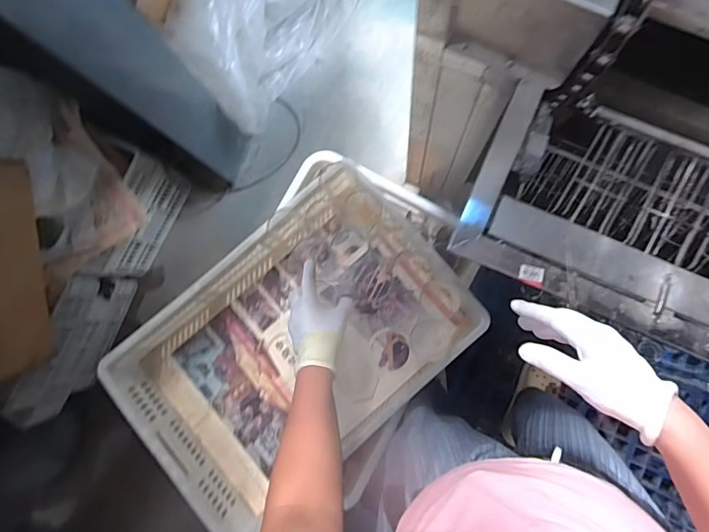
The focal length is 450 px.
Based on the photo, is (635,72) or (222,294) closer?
(222,294)

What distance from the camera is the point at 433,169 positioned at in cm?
131.8

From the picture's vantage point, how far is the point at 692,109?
973mm

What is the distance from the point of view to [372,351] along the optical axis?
2.996 ft

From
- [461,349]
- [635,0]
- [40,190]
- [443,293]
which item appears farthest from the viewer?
[40,190]

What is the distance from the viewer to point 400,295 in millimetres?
922

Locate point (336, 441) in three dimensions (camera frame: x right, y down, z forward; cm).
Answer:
(-2.0, 21.1, 56.8)

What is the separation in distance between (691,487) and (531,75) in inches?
21.43

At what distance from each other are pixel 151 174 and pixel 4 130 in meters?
0.379

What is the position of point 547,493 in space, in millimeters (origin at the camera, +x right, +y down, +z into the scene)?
(188, 219, 446)

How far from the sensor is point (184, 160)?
1629mm

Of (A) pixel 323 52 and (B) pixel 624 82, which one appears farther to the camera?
(A) pixel 323 52

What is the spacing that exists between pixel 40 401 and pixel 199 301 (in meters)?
0.959

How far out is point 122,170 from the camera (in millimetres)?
1348

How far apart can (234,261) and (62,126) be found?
2.865ft

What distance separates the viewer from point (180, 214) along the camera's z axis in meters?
1.746

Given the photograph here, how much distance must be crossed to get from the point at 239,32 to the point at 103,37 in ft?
1.653

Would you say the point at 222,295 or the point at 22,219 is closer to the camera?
the point at 222,295

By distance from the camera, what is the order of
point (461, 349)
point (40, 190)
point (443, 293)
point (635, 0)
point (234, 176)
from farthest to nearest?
point (234, 176) > point (40, 190) > point (443, 293) > point (461, 349) > point (635, 0)

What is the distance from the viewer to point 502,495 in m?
0.452

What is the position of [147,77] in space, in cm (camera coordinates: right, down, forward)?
(-47.1, -43.4, 104.7)

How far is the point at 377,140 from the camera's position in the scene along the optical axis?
1.693 m

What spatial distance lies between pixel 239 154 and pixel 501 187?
1.171 metres
